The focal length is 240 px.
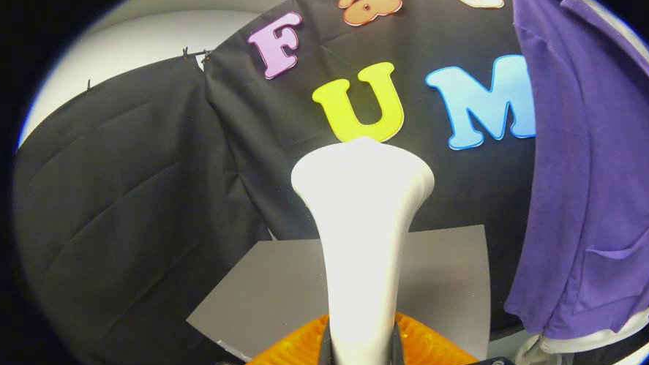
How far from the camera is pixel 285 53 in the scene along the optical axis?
0.802 metres

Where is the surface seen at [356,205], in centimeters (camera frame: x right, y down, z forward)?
(1.6, 1.3, 11.7)

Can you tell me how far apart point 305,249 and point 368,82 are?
2.118ft

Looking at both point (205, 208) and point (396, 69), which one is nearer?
point (396, 69)

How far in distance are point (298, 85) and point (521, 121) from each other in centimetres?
77.3

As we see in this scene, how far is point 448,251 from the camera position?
285 millimetres

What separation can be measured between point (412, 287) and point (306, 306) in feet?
0.512

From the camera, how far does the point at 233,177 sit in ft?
3.359

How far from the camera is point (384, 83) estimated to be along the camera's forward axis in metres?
0.722

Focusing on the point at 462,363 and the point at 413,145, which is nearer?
the point at 462,363

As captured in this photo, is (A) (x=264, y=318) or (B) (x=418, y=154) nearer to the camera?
(A) (x=264, y=318)

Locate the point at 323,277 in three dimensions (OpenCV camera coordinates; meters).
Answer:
(-0.005, 0.173, 0.355)

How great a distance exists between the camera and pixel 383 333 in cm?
9.3

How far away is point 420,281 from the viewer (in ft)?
0.836

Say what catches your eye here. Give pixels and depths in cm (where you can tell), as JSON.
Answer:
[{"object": "grey board", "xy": [446, 284], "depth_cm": 23.1}, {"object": "white mannequin torso", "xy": [604, 339]}, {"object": "pale wall", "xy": [139, 42]}, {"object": "white garment steamer", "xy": [360, 247], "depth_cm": 11.1}, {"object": "purple shirt", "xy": [600, 181]}, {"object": "black cloth wall", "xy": [124, 211]}]

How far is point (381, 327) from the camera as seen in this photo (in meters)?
0.095

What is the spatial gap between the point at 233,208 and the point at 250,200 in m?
0.093

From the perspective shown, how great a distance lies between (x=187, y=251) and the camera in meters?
0.831
